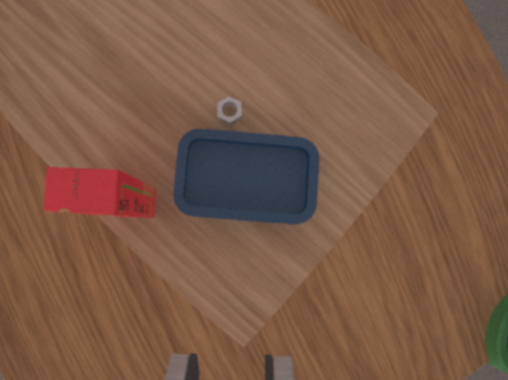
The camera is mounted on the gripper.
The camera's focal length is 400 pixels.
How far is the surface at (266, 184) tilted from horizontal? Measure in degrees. 0
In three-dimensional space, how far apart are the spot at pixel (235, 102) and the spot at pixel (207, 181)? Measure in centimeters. 6.8
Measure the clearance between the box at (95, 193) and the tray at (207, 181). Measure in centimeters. 1.7
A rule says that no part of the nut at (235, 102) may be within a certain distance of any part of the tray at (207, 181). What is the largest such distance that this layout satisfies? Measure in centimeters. 0.9
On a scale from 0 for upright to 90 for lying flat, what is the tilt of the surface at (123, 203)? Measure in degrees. 0
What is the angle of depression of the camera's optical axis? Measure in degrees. 84
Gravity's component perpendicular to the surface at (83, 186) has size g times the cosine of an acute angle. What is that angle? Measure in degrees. 0
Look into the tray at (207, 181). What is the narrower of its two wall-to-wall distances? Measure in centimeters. 5.2
